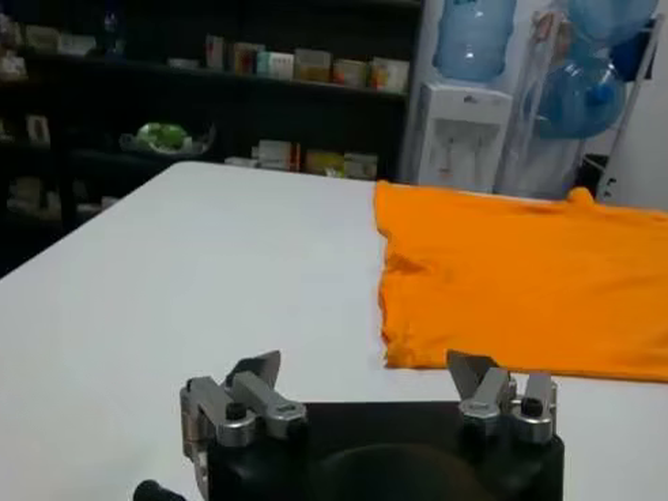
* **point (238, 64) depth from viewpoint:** 188.1 centimetres
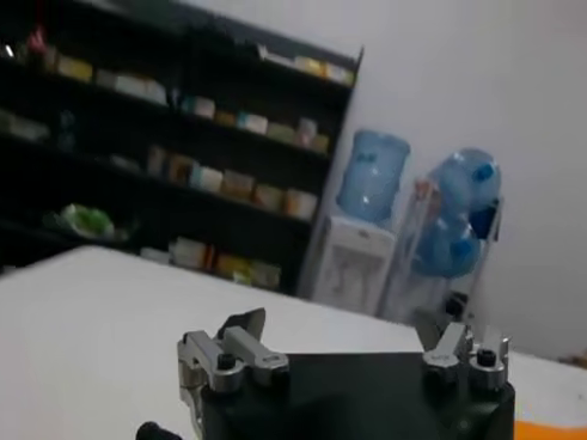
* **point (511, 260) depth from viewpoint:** 209.9 centimetres
